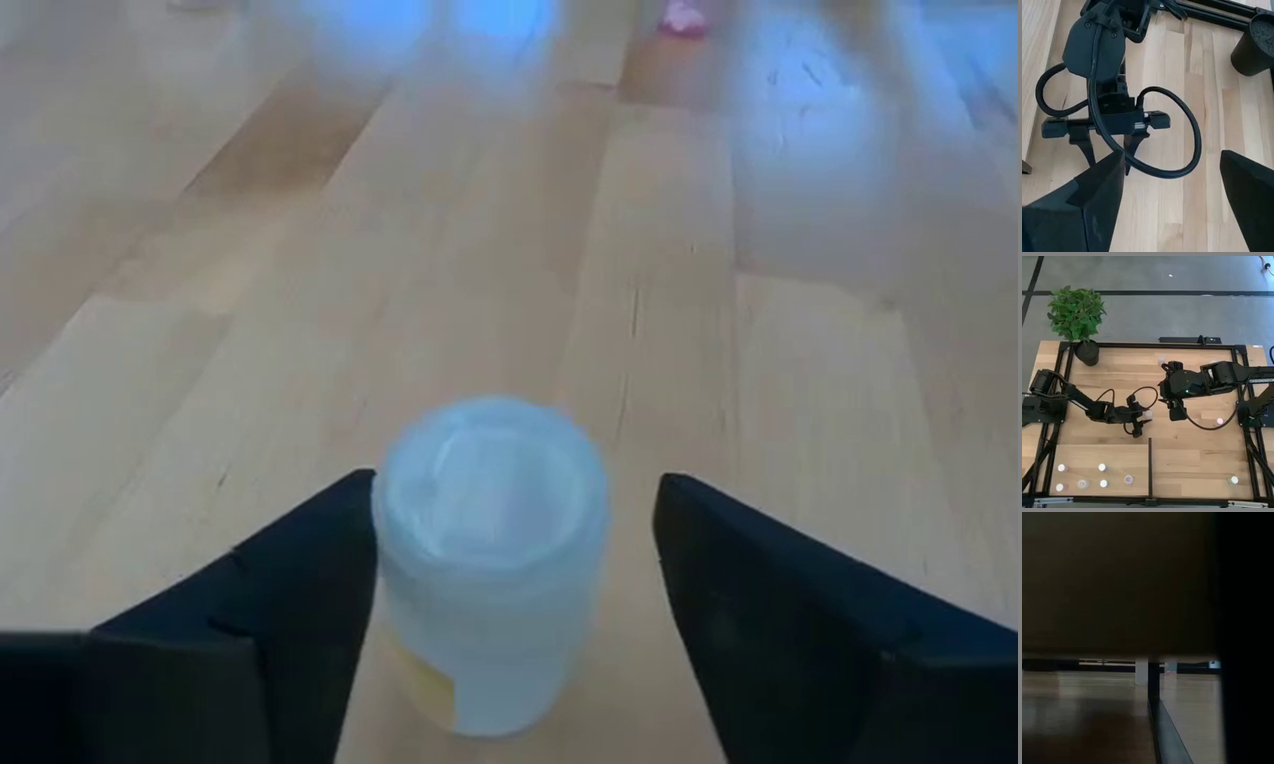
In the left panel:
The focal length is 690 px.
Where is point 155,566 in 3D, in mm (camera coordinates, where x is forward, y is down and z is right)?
(143, 40, -77)

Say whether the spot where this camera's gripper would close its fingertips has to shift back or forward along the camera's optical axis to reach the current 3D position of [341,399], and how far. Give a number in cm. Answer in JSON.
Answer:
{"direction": "forward", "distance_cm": 6.7}

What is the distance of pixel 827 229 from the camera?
0.236m

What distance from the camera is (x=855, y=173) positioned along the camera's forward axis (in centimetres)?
26.1

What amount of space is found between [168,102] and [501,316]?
0.615 ft

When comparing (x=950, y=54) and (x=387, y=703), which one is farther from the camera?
(x=950, y=54)

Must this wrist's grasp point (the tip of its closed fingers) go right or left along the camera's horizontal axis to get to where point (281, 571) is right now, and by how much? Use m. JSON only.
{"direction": "left", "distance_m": 0.026}

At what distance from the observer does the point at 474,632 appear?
0.096 metres

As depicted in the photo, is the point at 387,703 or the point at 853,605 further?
the point at 387,703

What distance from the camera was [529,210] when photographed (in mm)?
236

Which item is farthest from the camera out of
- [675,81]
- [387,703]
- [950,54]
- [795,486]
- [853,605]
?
[950,54]

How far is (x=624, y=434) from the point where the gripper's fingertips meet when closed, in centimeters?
7.0

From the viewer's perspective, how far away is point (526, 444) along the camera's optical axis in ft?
0.326

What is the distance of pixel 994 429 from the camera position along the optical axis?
7.16 inches

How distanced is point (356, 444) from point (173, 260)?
0.098 meters

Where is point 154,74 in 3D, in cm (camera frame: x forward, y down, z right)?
(29.4, -13.7, -15.8)

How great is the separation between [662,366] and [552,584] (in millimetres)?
110

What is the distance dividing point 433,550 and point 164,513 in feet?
0.304

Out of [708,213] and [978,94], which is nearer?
[708,213]

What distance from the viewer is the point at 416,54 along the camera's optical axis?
31.6cm

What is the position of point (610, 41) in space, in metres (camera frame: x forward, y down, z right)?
(0.331, -0.162, 0.047)

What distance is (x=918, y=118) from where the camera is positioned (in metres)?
0.292

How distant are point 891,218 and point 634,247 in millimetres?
93

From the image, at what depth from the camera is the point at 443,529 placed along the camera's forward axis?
0.301 feet

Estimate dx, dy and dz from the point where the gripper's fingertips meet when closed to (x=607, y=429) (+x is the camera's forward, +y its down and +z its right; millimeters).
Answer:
(65, -8, 22)

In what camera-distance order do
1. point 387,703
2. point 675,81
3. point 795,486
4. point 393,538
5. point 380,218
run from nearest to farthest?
point 393,538 < point 387,703 < point 795,486 < point 380,218 < point 675,81
